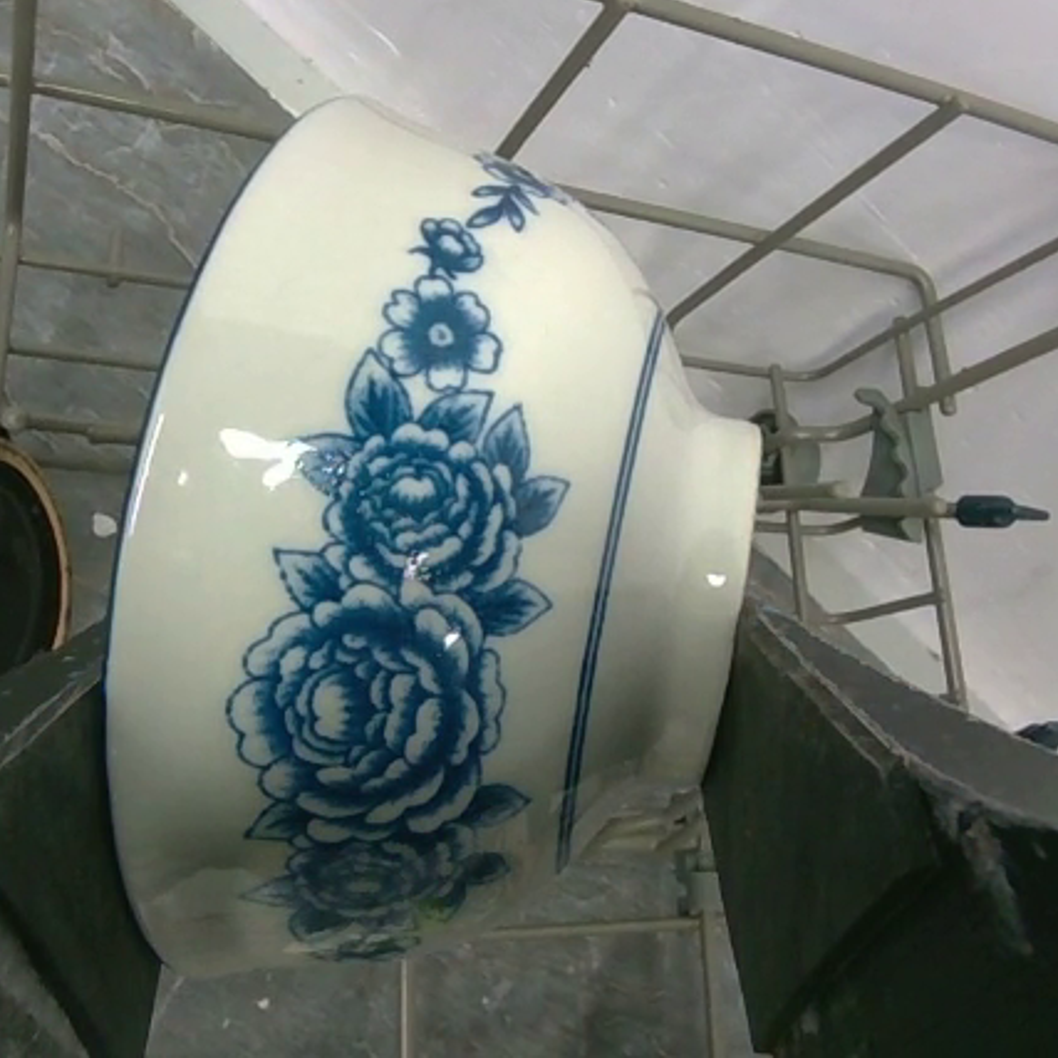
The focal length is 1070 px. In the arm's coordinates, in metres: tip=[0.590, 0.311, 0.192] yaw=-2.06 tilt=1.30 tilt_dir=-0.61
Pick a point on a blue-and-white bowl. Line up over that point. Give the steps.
Blue-and-white bowl: at (429, 573)
Spot straight below the gripper: (446, 587)
Error right in the picture ≈ -0.021 m
Error up in the picture ≈ -0.012 m
Picture right, in the arm's axes = (cos(yaw), sin(yaw)) = (cos(-2.06), sin(-2.06)) = (-0.470, -0.883)
Picture up, in the arm's axes = (-sin(yaw), cos(yaw)) = (0.883, -0.470)
Move = error right × picture right + error up × picture up = -0.021 × (-0.470, -0.883) + (-0.012) × (0.883, -0.470) = (-0.001, 0.024) m
Goal = tip + move = (0.590, 0.311) + (-0.001, 0.024) = (0.589, 0.335) m
Distance to move = √((-0.001)² + 0.024²) = 0.024 m
Lined up already (within 0.02 m)? 0.024 ≥ 0.02, so no
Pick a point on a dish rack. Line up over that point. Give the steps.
Dish rack: at (898, 506)
Spot straight below the gripper: (446, 587)
Error right in the picture ≈ 0.180 m
Error up in the picture ≈ 0.065 m
Picture right, in the arm's axes = (cos(yaw), sin(yaw)) = (cos(-2.06), sin(-2.06)) = (-0.470, -0.883)
Picture up, in the arm's axes = (-sin(yaw), cos(yaw)) = (0.883, -0.470)
Move = error right × picture right + error up × picture up = 0.180 × (-0.470, -0.883) + 0.065 × (0.883, -0.470) = (-0.027, -0.189) m
Goal = tip + move = (0.590, 0.311) + (-0.027, -0.189) = (0.563, 0.122) m
Distance to move = √((-0.027)² + (-0.189)²) = 0.191 m
Lined up already (within 0.02 m)? 0.191 ≥ 0.02, so no
